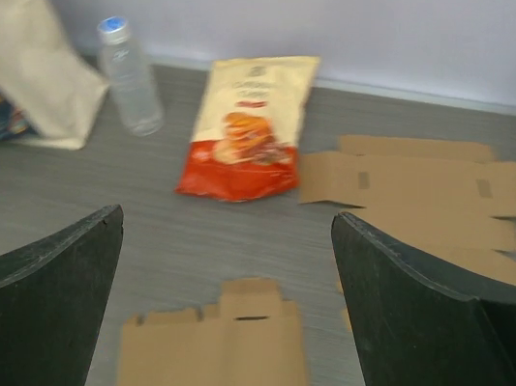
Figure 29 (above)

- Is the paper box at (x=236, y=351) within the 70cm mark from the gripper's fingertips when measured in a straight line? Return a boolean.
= True
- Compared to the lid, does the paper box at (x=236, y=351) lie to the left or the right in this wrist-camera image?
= right
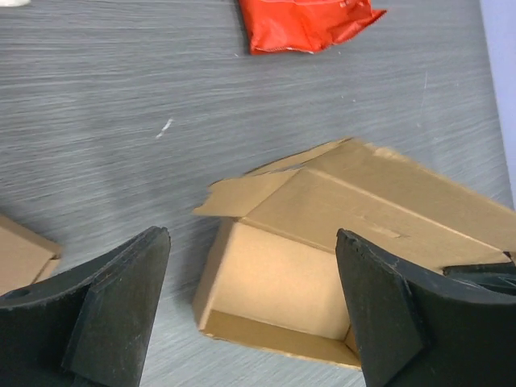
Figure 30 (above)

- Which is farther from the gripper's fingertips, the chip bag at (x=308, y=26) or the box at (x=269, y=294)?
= chip bag
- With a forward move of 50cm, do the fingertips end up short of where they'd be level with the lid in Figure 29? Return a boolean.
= False
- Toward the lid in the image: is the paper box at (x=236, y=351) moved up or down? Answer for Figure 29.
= up
